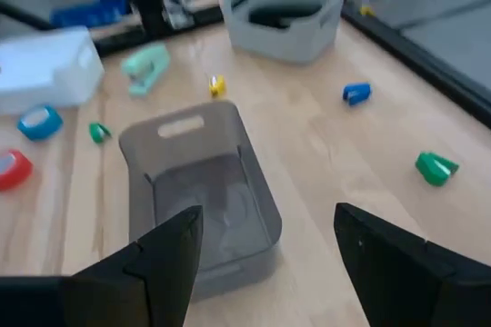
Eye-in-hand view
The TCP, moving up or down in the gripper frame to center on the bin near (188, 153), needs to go 6.4 cm down.
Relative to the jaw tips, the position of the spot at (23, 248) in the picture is lower.
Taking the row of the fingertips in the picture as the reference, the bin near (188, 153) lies above it.
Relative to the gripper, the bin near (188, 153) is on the left.
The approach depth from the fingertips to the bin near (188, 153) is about 26.9 cm.
